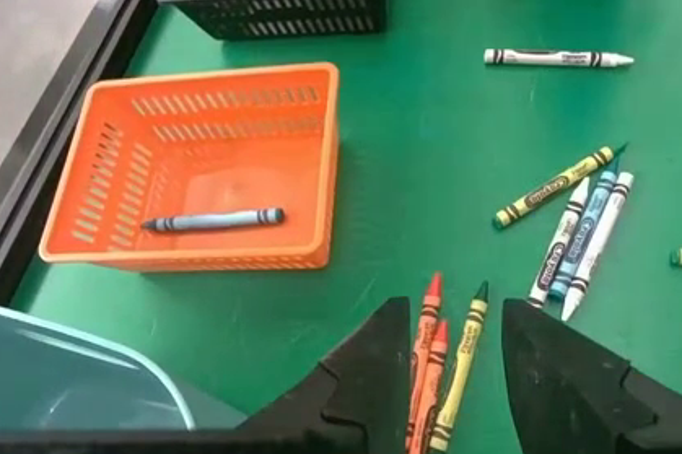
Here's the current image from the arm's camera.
Q1. to avoid bumping into the yellow crayon at (459,375), should the gripper go left or right?
A1. left

Q2. Which is farther from the fingertips of the gripper in this image, the grey-blue crayon at (214,220) or the orange tray at (131,145)?
A2. the orange tray

Q3. Picture the gripper moving 80 millimeters forward the way it points: would its fingertips end up past the yellow crayon at (459,375)? (yes/no)
A3. no

Q4. Which is it in the photo: is the grey-blue crayon at (214,220) up or down from the yellow crayon at (459,375)?
A4. up

